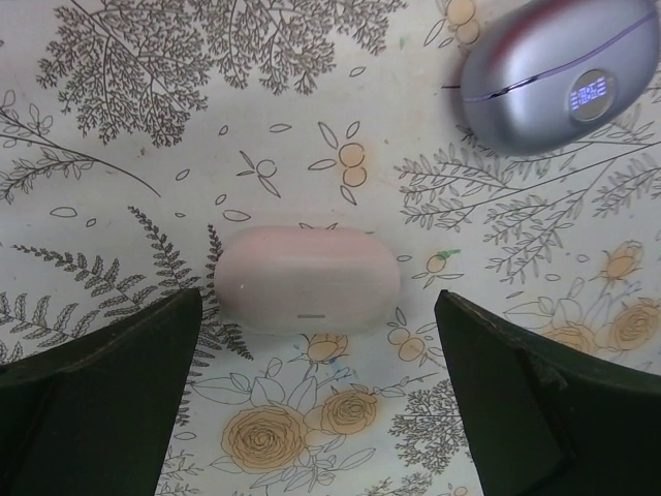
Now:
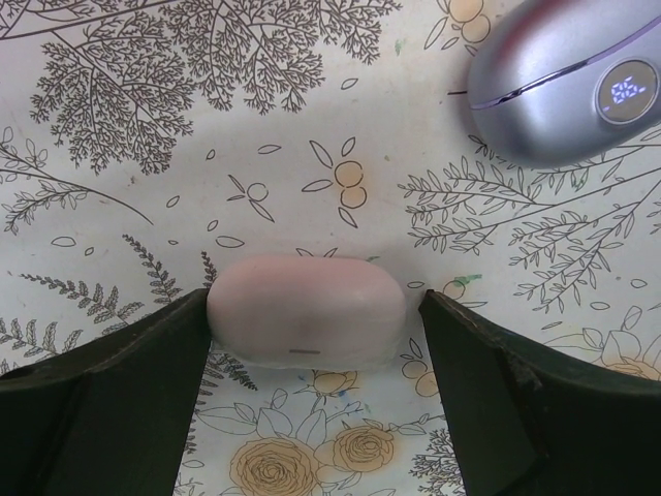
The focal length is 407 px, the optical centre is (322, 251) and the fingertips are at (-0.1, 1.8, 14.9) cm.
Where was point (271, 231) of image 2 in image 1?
[276, 206]
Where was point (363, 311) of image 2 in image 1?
[364, 284]
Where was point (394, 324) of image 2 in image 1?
[389, 297]
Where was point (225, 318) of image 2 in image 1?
[232, 290]
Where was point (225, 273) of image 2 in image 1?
[231, 245]
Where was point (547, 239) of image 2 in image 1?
[515, 219]
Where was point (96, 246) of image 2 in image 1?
[99, 217]
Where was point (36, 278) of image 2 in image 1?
[30, 250]
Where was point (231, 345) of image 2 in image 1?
[238, 314]
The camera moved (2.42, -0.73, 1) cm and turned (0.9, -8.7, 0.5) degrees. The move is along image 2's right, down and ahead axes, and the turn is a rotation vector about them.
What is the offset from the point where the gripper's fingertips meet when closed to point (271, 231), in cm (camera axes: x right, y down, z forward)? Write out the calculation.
In image 1: (276, 206)
Lens distortion: small
Corrected for the turn = (276, 206) rotated by (-0.9, 8.7, -0.5) degrees = (338, 213)
Parallax in x = 338 − 271 = 67 px
Pixels from centre = 338 − 322 = 16 px
Depth = (focal length × move right − pixels from centre × move ahead) ÷ parallax = (407 × 2.42 − 16 × 1) ÷ 67 = (984.94 − 16) ÷ 67 = 968.94 ÷ 67 = 14.5 cm
Right of the camera = (x − centre x) × depth ÷ focal length = (271 − 322) × 14.5 ÷ 407 = -1.8 cm
Down from the camera = (y − centre y) × depth ÷ focal length = (231 − 251) × 14.5 ÷ 407 = -0.7 cm
From the fingertips = (right, down, depth) − fingertips = (-1.8, -0.7, 14.5) − (-0.1, 1.8, 14.9) = (-1.7, -2.5, -0.4) cm
Between the fingers? no
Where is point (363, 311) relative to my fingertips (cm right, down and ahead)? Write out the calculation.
In image 1: (364, 284)
Lens distortion: small
Corrected for the turn = (364, 284) rotated by (-0.9, 8.7, -0.5) degrees = (428, 291)
Parallax in x = 428 − 363 = 65 px
Pixels from centre = 428 − 322 = 106 px
Depth = (focal length × move right − pixels from centre × move ahead) ÷ parallax = (407 × 2.42 − 106 × 1) ÷ 65 = (984.94 − 106) ÷ 65 = 878.94 ÷ 65 = 13.5 cm
Right of the camera = (x − centre x) × depth ÷ focal length = (363 − 322) × 13.5 ÷ 407 = 1.4 cm
Down from the camera = (y − centre y) × depth ÷ focal length = (311 − 251) × 13.5 ÷ 407 = 2.0 cm
From the fingertips = (right, down, depth) − fingertips = (1.4, 2.0, 13.5) − (-0.1, 1.8, 14.9) = (1.5, 0.2, -1.4) cm
Between the fingers? yes
